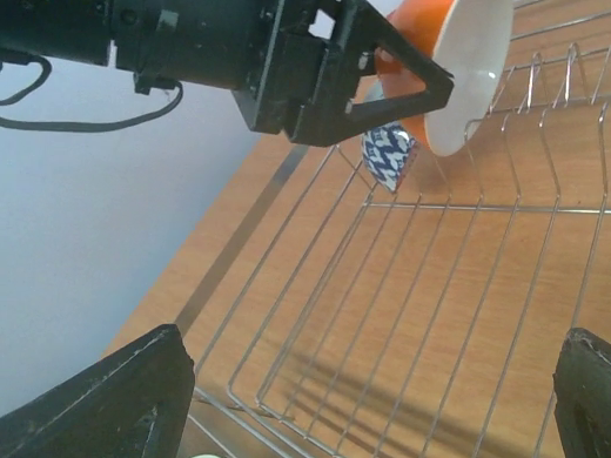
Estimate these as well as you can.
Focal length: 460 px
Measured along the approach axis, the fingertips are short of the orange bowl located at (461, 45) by 9.0 in.
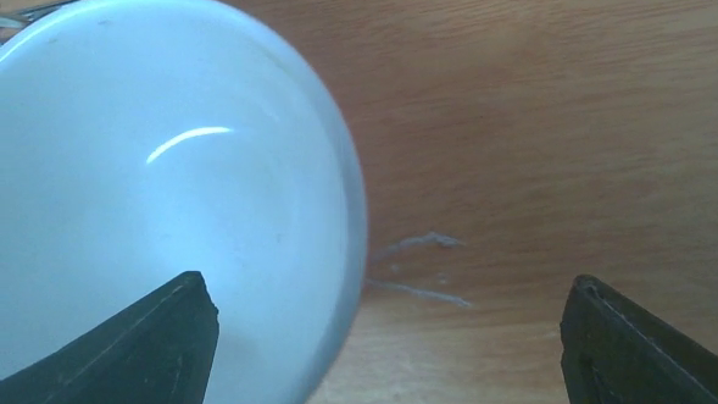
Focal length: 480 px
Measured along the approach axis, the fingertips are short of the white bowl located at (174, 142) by 2.8 in.
